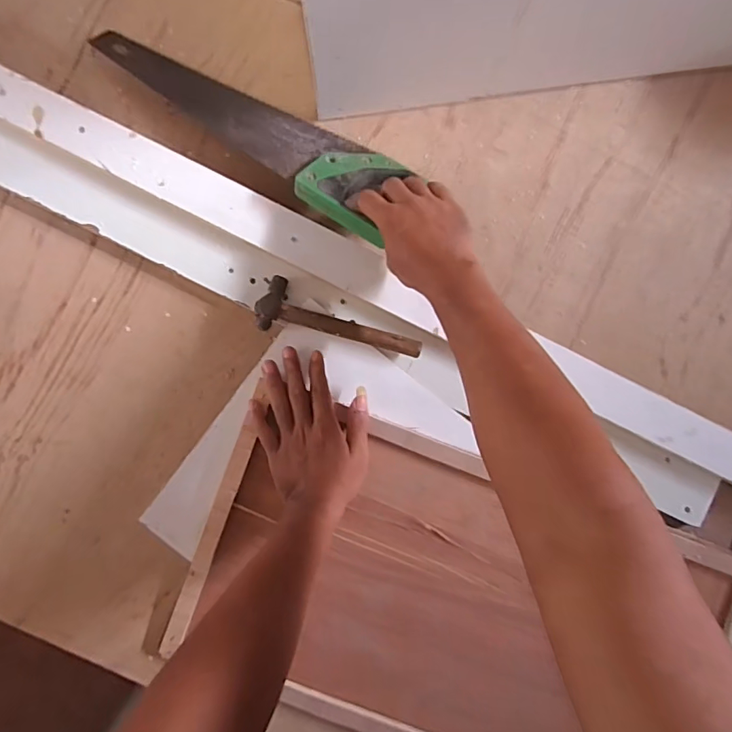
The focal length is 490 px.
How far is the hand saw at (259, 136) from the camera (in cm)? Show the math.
Edge pixels: (89, 40), (380, 187)
Real span ≈ 37.8 cm
Apparent span = √((380 − 89)² + (187 − 40)²) = 326 px
Depth = focal length × real span / apparent span = 490 × 37.8 / 326 = 56.8 cm
